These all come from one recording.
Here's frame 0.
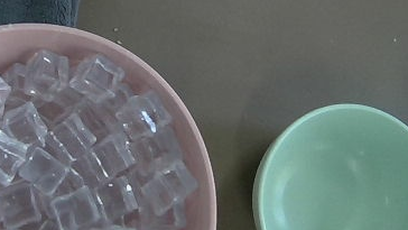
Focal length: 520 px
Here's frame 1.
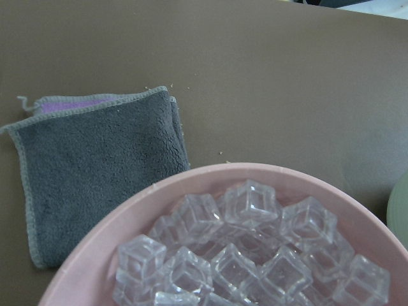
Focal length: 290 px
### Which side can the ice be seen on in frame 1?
Right

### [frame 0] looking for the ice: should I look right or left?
Left

